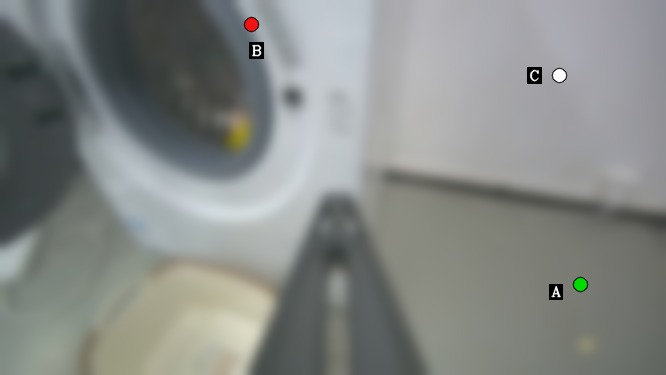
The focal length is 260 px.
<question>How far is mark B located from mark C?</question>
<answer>approx 76.5 cm</answer>
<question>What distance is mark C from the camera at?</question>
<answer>62.6 cm or so.</answer>
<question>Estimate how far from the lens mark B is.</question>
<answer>About 28.3 cm.</answer>
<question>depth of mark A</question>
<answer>That's 61.1 cm.</answer>
